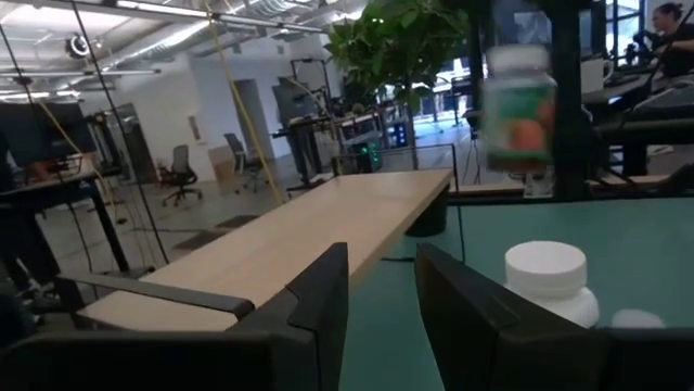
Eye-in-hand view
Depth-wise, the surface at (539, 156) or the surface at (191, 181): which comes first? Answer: The surface at (539, 156).
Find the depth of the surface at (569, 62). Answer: Approximately 57.5 centimeters.
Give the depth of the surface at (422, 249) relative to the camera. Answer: Approximately 10.0 centimeters.
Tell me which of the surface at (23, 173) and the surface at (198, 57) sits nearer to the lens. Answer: The surface at (23, 173).
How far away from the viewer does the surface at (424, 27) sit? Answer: Approximately 52.8 centimeters.
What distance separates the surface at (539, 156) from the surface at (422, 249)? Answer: Approximately 27.9 centimeters.
